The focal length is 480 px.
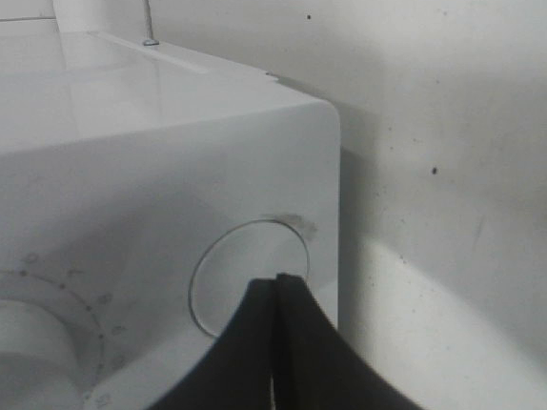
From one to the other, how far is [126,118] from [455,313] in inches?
3.84

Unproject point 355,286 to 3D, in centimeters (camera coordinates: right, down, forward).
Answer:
(2.9, 2.9, 16.8)

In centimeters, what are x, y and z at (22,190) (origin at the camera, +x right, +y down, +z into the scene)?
(-4.9, -0.3, 9.3)

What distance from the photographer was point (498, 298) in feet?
0.376

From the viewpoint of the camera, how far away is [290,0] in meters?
0.165

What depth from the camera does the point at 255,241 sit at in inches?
4.85

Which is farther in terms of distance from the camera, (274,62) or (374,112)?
(274,62)

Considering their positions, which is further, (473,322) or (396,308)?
(396,308)

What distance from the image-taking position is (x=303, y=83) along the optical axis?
169 mm

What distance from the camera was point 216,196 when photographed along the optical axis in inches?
4.48

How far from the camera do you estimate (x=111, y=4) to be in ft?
1.340

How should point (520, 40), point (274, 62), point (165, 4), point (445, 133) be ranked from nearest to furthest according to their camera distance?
1. point (520, 40)
2. point (445, 133)
3. point (274, 62)
4. point (165, 4)

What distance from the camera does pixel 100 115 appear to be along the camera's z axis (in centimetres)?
11.2

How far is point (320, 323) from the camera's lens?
0.305 ft

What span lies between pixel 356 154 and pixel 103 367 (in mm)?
93

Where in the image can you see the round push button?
(235, 274)

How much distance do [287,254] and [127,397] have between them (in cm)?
5.3

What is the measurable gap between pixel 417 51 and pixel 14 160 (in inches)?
3.73
